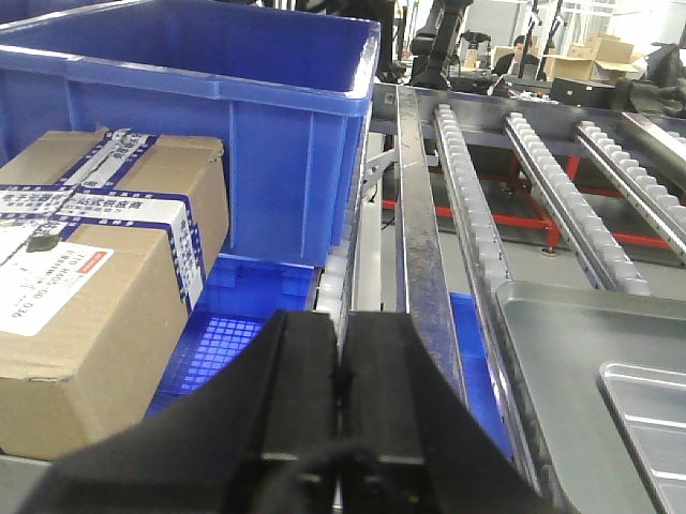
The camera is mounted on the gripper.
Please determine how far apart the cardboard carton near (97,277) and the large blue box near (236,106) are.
~0.174 m
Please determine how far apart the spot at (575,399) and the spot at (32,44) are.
~0.562 m
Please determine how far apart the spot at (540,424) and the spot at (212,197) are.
~0.282 m
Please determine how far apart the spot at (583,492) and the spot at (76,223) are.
~0.345 m
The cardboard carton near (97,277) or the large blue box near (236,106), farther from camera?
The large blue box
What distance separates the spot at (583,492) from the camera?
~0.311 m
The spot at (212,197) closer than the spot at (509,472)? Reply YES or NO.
NO
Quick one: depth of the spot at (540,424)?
~0.353 m
